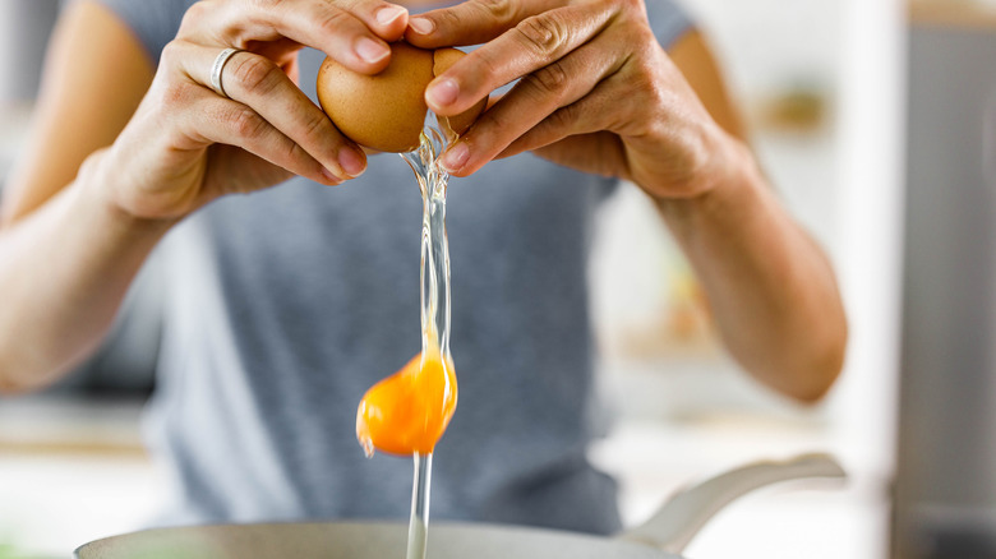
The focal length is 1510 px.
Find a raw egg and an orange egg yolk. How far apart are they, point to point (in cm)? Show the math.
Raw egg: at (388, 98), depth ≈ 49.7 cm
Orange egg yolk: at (409, 407), depth ≈ 54.2 cm
Offset in the image plane ≈ 10.5 cm
Depth offset = 54.2 - 49.7 = 4.5 cm
Total distance = sqrt(offset in the image plane^2 + depth offset^2) = sqrt(10.5^2 + 4.5^2) = 11.4 cm
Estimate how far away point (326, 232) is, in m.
0.827
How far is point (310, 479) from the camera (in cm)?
80.2
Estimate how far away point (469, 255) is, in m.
0.823
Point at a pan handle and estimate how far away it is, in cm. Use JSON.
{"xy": [722, 494], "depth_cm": 55.3}
